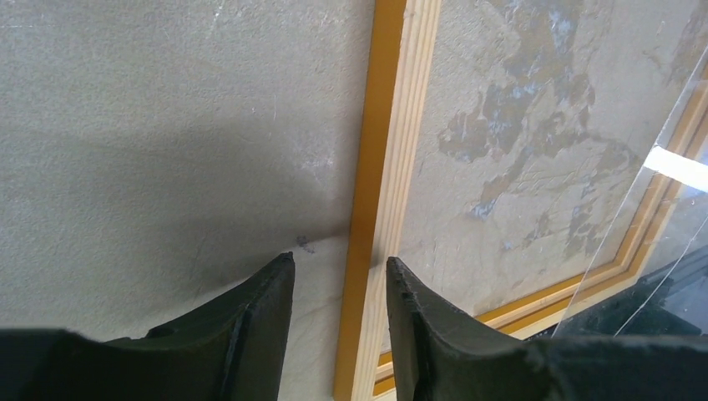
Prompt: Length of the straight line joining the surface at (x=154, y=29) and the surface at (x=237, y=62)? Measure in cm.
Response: approx 2.4 centimeters

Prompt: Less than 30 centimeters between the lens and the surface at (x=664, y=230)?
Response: Nope

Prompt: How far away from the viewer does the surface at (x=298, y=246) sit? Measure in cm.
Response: Looks like 15.4 centimeters.

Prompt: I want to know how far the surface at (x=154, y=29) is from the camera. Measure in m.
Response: It's roughly 0.099 meters from the lens.

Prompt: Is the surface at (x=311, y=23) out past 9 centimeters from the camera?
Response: Yep

